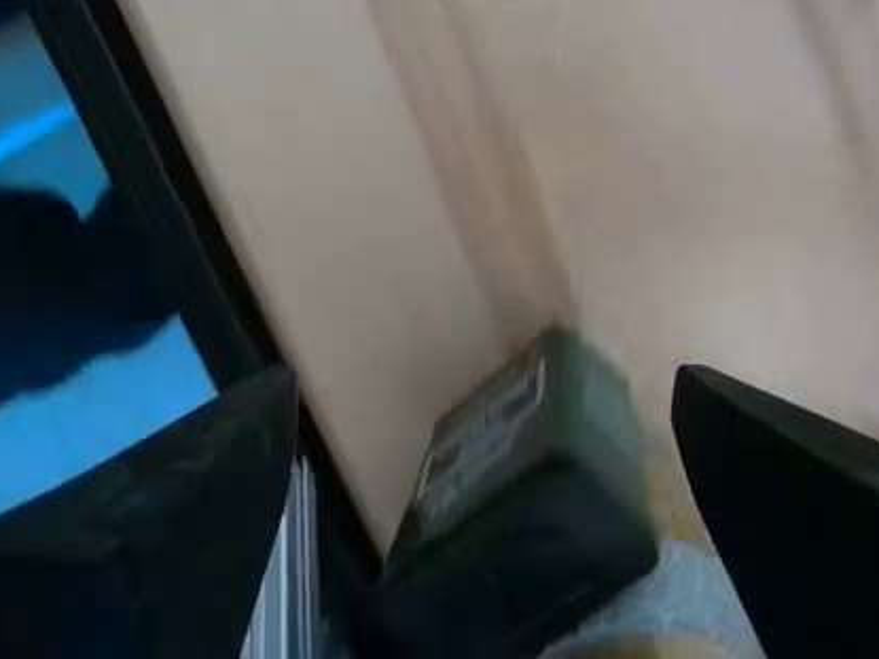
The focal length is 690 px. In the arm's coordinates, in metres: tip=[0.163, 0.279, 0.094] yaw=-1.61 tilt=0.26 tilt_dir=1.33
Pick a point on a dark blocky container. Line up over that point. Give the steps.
Dark blocky container: pixel (524, 473)
Going straight down, the gripper lands at: (551, 244)
Error right in the picture ≈ 0.003 m
Error up in the picture ≈ -0.028 m
Picture right, in the arm's axes = (cos(yaw), sin(yaw)) = (cos(-1.61), sin(-1.61)) = (-0.039, -0.999)
Picture up, in the arm's axes = (-sin(yaw), cos(yaw)) = (0.999, -0.039)
Move = error right × picture right + error up × picture up = 0.003 × (-0.039, -0.999) + (-0.028) × (0.999, -0.039) = (-0.028, -0.002) m
Goal = tip + move = (0.163, 0.279) + (-0.028, -0.002) = (0.135, 0.277) m
Length of the move = √((-0.028)² + (-0.002)²) = 0.028 m
Lined up before moving (within 0.02 m)? 0.028 ≥ 0.02, so no
